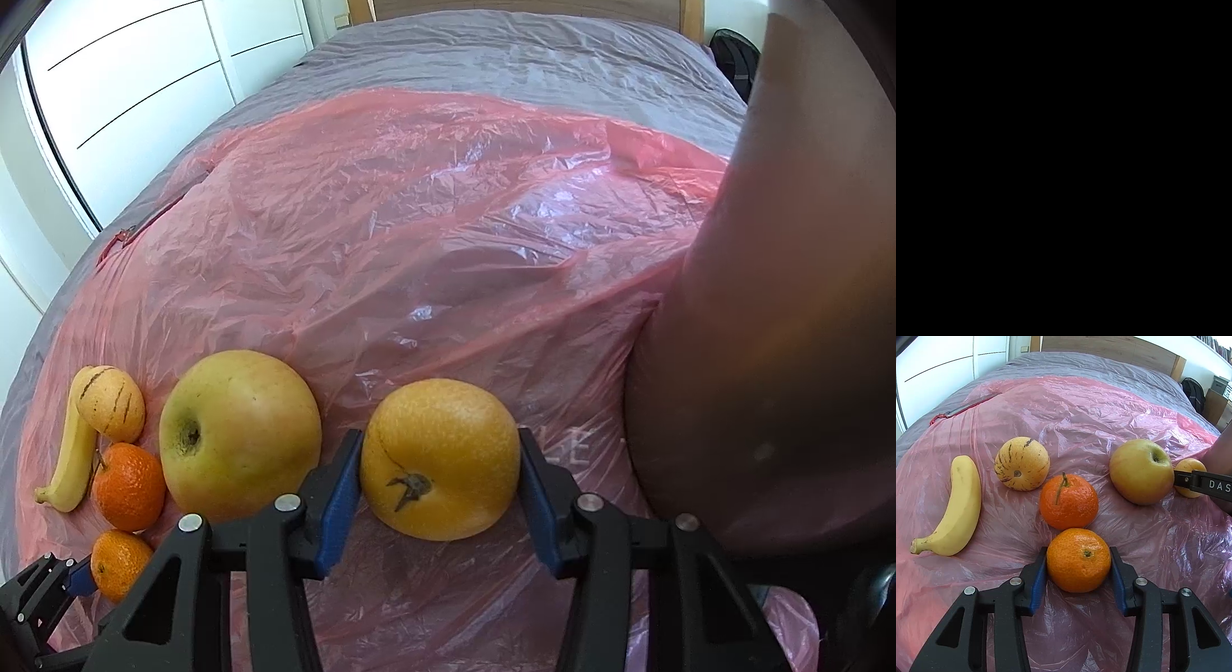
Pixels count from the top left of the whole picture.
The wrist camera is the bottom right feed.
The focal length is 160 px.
Measured in 3D, the distance from the banana at (955, 507) to the spot at pixel (1098, 480) is 137 millimetres.
Measured in 3D, the distance from the apple at (1141, 472) to the striped melon at (1022, 464) is 101 millimetres.
Measured in 3D, the distance from the pink plastic sheet at (1102, 413) to the spot at pixel (1128, 464) is 144 millimetres.
